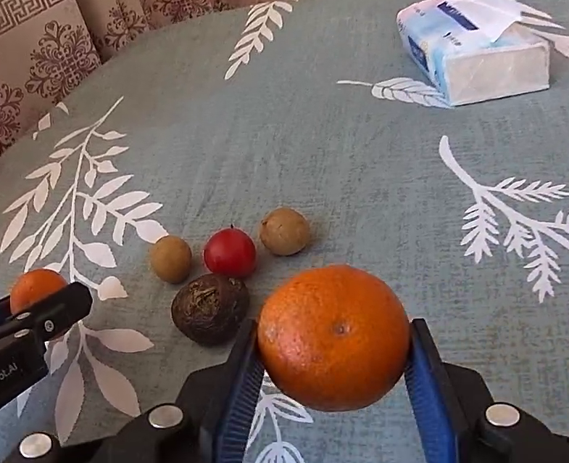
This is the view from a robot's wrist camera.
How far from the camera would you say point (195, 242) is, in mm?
That's 280 millimeters.
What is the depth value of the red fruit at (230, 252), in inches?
Maybe 9.3 inches.
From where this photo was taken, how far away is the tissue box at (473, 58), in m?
It's roughly 0.284 meters from the lens.
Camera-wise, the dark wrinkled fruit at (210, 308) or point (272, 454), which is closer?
Looks like point (272, 454).
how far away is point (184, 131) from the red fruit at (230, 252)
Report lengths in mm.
They're about 187 millimeters apart.
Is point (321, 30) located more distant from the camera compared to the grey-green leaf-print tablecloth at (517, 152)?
Yes.
